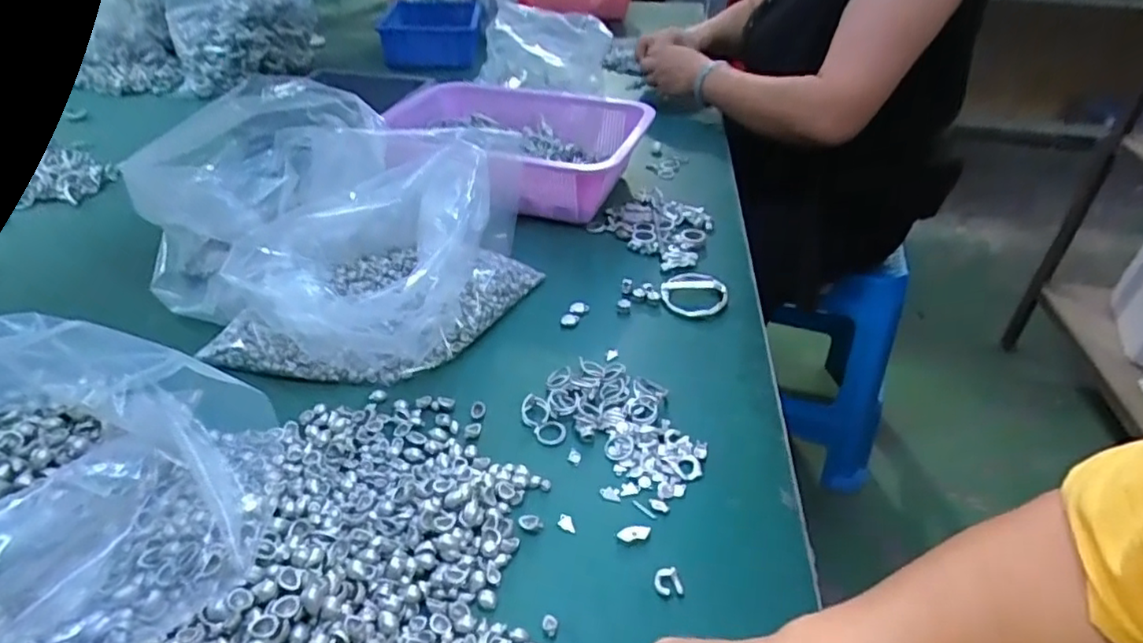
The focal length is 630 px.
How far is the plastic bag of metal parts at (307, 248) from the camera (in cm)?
55.5
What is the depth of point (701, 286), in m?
0.580
